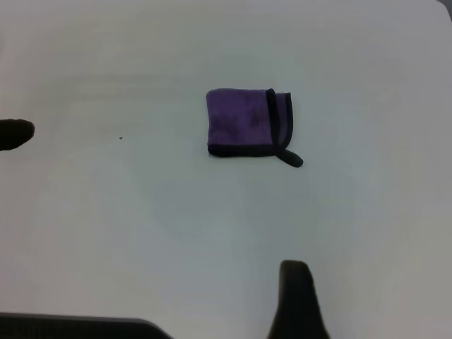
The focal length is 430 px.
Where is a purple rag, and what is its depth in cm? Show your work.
Pixel: (247, 122)
Edges: (208, 126), (292, 128)
Span in pixels = √((292 − 208)² + (128 − 126)²) = 84 px
True span ≈ 11.6 cm
Depth = focal length × true span / span in pixels = 430 × 11.6 / 84 = 59.4 cm
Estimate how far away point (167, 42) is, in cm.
70.3
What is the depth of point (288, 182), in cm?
55.3
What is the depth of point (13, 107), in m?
0.628
